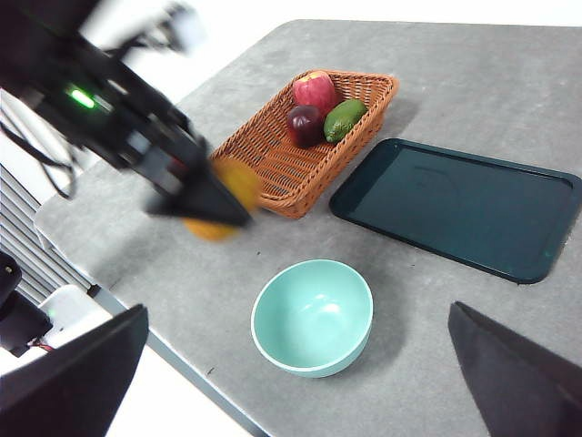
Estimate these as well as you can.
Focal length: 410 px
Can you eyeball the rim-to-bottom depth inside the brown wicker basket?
0.05 metres
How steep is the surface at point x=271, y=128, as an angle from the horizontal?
69°
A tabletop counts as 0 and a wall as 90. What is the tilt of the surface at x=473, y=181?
1°
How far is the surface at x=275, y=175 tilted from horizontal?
1°
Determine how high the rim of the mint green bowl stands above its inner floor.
0.05 metres
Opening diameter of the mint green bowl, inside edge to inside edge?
0.11 metres
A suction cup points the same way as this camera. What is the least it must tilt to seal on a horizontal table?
46°
